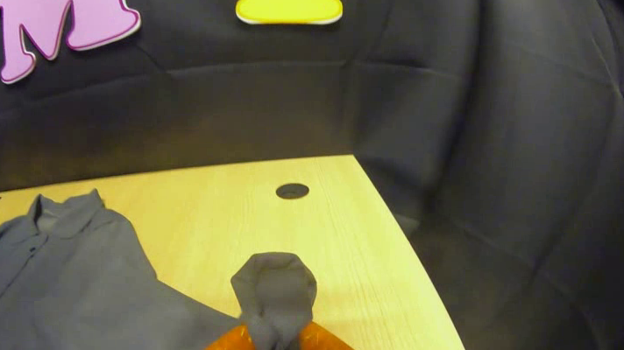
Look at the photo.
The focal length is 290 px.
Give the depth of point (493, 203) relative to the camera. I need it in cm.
~41.1 centimetres

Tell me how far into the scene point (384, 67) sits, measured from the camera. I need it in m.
~0.474 metres

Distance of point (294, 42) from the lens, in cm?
~42.0 centimetres

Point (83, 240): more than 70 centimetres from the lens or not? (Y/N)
N

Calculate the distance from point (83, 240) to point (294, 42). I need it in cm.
~49.2 centimetres

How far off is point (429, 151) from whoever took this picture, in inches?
~21.7 inches

